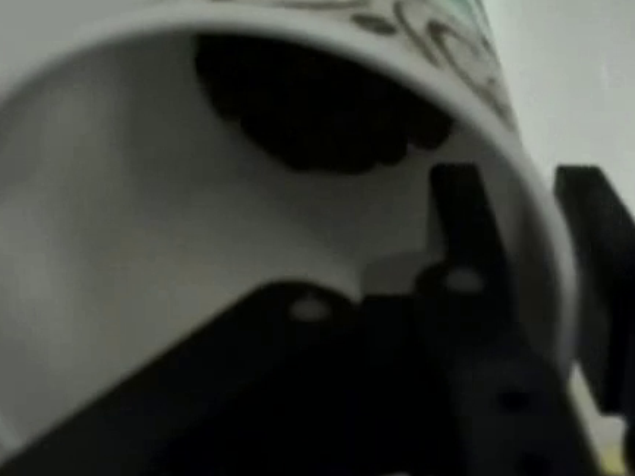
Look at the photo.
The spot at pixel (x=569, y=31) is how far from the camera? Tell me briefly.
Depth: 23.2 cm.

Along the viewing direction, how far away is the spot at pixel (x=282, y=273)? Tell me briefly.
About 24.5 cm from the camera.

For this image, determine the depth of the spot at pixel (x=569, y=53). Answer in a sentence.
It's 23.5 cm away.

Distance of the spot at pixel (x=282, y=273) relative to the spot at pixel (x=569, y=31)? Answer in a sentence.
That's roughly 8.3 cm.

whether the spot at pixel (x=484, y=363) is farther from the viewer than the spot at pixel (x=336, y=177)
no

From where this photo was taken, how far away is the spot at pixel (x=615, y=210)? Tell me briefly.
Estimated at 15.0 cm.

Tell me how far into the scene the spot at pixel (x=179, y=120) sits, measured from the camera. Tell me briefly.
Roughly 23.0 cm from the viewpoint.

